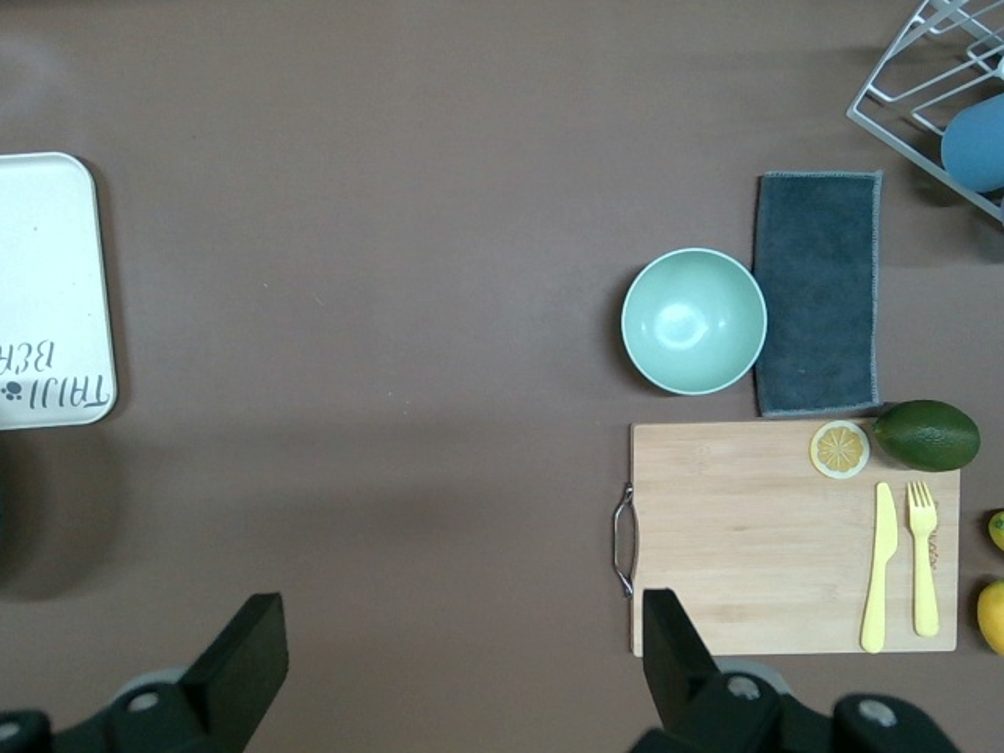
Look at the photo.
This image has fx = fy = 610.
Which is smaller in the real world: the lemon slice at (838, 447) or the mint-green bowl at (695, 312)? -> the lemon slice
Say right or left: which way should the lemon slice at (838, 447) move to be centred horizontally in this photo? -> left
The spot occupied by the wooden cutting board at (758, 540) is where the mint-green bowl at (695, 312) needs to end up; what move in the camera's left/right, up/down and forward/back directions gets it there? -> right by 6.8 cm, down by 22.6 cm, forward by 1.3 cm
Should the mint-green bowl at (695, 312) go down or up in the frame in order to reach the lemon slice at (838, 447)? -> down
